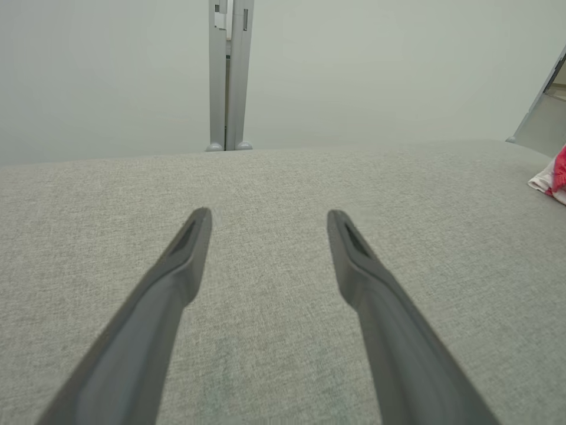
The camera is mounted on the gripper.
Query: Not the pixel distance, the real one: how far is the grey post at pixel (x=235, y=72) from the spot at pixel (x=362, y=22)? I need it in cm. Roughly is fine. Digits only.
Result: 28
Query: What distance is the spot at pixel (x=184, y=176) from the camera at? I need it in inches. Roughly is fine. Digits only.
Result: 11
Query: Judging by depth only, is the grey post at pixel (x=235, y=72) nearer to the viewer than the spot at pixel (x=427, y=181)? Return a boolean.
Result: False
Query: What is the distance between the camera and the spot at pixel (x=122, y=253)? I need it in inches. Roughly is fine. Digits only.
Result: 7
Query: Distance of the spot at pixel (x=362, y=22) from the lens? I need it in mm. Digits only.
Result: 590
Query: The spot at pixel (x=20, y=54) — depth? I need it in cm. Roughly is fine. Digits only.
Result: 41
